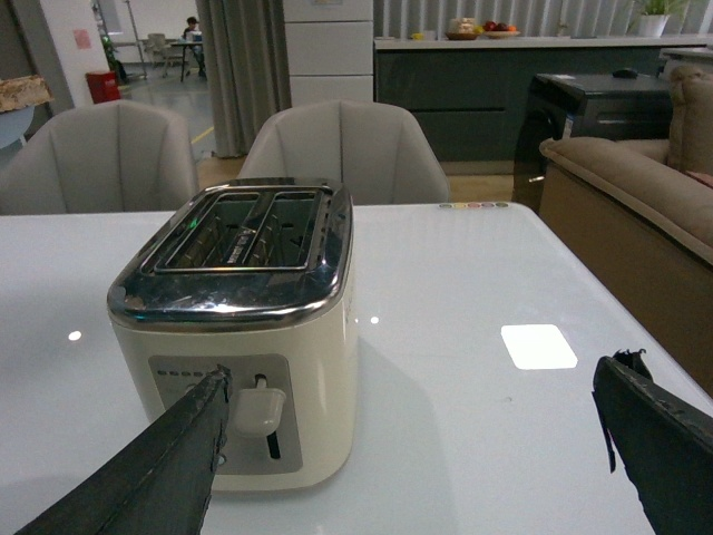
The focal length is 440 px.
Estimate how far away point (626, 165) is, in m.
1.346
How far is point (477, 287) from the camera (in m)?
0.623
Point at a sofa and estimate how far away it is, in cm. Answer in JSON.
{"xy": [635, 188], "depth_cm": 125.4}
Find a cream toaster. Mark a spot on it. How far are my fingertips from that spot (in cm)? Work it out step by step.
Where the fingertips would meet: pixel (393, 372), depth ≈ 10.0 cm
Cream toaster: pixel (238, 334), depth ≈ 25.5 cm
Forward = object depth - fingertip depth = 25.5 - 10.0 = 15.5 cm
Right of the fingertips ≈ -7.7 cm
Down from the fingertips ≈ 1.3 cm
Total distance = sqrt(forward^2 + right^2 + down^2) = sqrt(15.5^2 + (-7.7)^2 + 1.3^2) = 17.4 cm
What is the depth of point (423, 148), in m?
0.997
